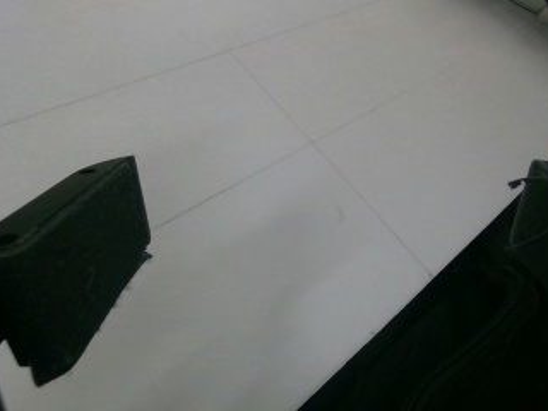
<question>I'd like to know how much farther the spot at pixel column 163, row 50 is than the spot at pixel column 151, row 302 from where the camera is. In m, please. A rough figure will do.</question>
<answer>Compared with the spot at pixel column 151, row 302, the spot at pixel column 163, row 50 is farther from the lens by 0.08 m.</answer>
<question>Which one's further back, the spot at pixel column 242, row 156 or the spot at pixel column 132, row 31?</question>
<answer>Of the spot at pixel column 242, row 156 and the spot at pixel column 132, row 31, the one with the larger depth is the spot at pixel column 132, row 31.</answer>
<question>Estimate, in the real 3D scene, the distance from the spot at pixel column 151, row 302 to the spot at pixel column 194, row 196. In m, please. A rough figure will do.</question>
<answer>As the crow flies, the spot at pixel column 151, row 302 to the spot at pixel column 194, row 196 is 0.06 m.</answer>
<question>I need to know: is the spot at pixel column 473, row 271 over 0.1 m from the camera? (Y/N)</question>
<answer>Y</answer>
